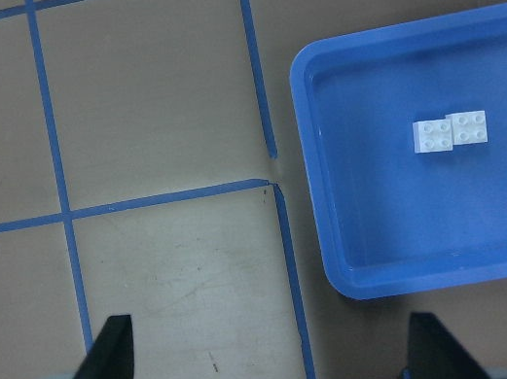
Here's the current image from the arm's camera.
To center the gripper on the block seen at (433, 133), go left or right?
(A) right
(B) left
=> A
Check the wrist cam and decide if the hand goes up or down to aim at the block seen at (433, 133).
(A) up
(B) down
=> A
